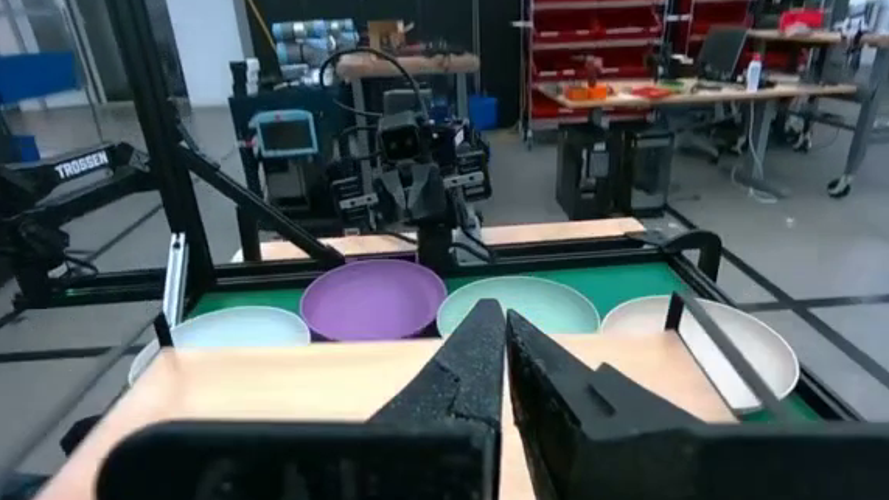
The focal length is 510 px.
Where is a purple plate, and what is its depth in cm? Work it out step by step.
Pixel: (373, 300)
Endpoints: (300, 302), (444, 297)
Size in pixels = √((444 - 300)² + (302 - 297)²) = 144 px
Real size ≈ 18.9 cm
Depth = focal length × real size / size in pixels = 510 × 18.9 / 144 = 66.9 cm
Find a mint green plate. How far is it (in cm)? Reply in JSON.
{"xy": [549, 303], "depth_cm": 66.0}
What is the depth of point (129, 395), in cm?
32.7
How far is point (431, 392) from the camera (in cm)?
6.6
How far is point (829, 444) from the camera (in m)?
0.035
